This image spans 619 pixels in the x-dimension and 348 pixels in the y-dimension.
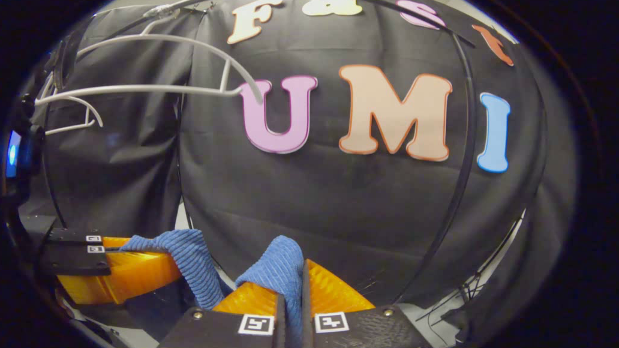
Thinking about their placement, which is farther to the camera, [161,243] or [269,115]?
[269,115]

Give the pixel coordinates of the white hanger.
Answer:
[157,89]

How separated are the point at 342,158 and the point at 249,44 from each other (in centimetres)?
62.2

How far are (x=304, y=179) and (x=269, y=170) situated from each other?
0.13 m

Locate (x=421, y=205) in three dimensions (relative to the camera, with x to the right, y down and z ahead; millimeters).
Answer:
(377, 111, 549)

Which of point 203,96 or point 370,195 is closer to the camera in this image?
point 370,195

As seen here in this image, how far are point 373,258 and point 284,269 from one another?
658mm

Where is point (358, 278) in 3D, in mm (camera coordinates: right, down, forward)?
(219, 493, 676)

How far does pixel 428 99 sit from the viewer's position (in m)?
0.45

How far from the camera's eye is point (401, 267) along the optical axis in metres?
0.61

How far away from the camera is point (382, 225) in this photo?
60.0 centimetres

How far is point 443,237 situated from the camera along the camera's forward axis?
550 mm

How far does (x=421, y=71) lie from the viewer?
1.414ft

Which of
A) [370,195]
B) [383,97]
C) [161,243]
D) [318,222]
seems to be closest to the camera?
[161,243]

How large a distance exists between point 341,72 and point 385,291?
99.5 centimetres

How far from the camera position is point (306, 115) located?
57.8 centimetres

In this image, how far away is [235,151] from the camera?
2.263ft

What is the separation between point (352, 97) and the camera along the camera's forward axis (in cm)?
51.5
